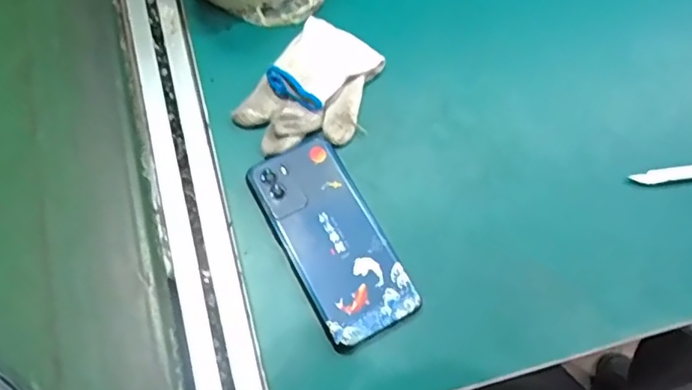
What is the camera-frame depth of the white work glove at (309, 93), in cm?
50.2
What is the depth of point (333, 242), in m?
0.461
